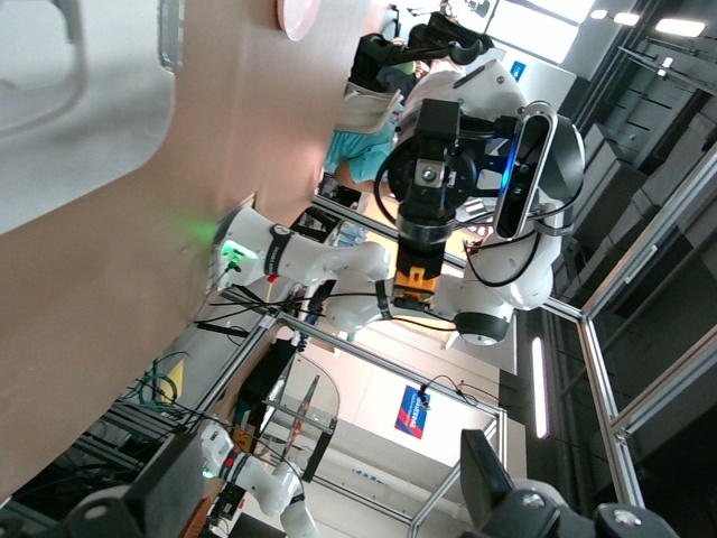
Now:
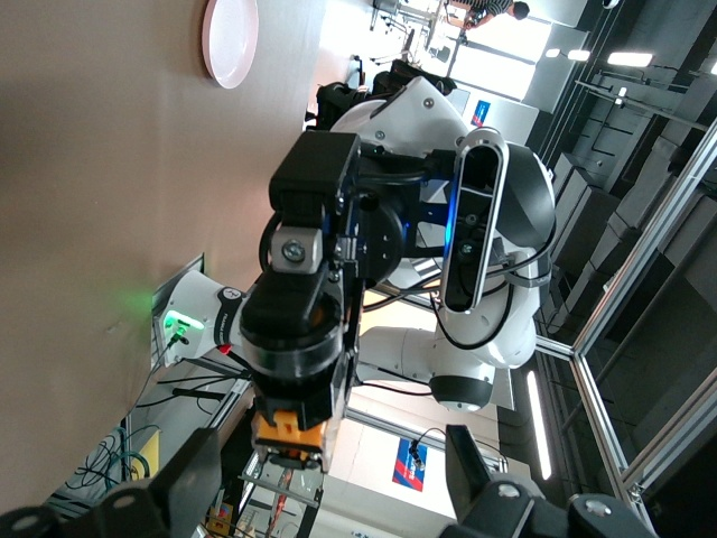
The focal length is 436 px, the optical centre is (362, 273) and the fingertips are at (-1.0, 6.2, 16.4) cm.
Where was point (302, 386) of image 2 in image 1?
[429, 251]
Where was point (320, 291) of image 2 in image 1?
[442, 199]
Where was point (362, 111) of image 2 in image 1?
[440, 79]
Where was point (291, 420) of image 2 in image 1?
[420, 271]
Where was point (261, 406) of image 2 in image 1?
[401, 262]
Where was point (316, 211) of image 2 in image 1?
[441, 151]
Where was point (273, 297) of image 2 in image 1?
[421, 197]
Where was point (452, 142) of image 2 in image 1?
[514, 111]
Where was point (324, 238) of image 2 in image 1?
[445, 168]
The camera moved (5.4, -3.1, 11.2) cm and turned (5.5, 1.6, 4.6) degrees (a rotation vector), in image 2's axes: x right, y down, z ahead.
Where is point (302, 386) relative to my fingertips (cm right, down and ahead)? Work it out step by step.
Same point in image 1: (429, 251)
Lens distortion: small
With the camera's turn undone = (429, 251) rotated by (-5.5, -1.6, -4.6) degrees = (416, 288)
Disparity in x = 416 - 302 = 114 px
Pixels from centre = 416 - 362 = 54 px
Depth = (focal length * move right - pixels from centre * move ahead) / disparity = (436 * 5.4 - 54 * 11.2) / 114 = (2354.4 - 604.8) / 114 = 1749.6 / 114 = 15.3 cm
Right of the camera = (x - centre x) * depth / focal length = (302 - 362) * 15.3 / 436 = -2.1 cm
Down from the camera = (y - centre y) * depth / focal length = (386 - 273) * 15.3 / 436 = 4.0 cm
Offset = (right, down, depth) - fingertips = (-2.1, 4.0, 15.3) - (-1.0, 6.2, 16.4) = (-1.1, -2.2, -1.1) cm
If I closed now, would that point be between the fingertips? no
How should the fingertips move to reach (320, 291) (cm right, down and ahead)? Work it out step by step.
Same point in image 1: (442, 199)
Lens distortion: small
With the camera's turn undone = (442, 199) rotated by (-5.5, -1.6, -4.6) degrees = (424, 236)
Disparity in x = 424 - 320 = 104 px
Pixels from centre = 424 - 362 = 62 px
Depth = (focal length * move right - pixels from centre * move ahead) / disparity = (436 * 5.4 - 62 * 11.2) / 104 = (2354.4 - 694.4) / 104 = 1660 / 104 = 16.0 cm
Right of the camera = (x - centre x) * depth / focal length = (320 - 362) * 16.0 / 436 = -1.5 cm
Down from the camera = (y - centre y) * depth / focal length = (291 - 273) * 16.0 / 436 = 0.7 cm
Offset = (right, down, depth) - fingertips = (-1.5, 0.7, 16.0) - (-1.0, 6.2, 16.4) = (-0.5, -5.5, -0.4) cm
If I closed now, would that point be between the fingertips? no
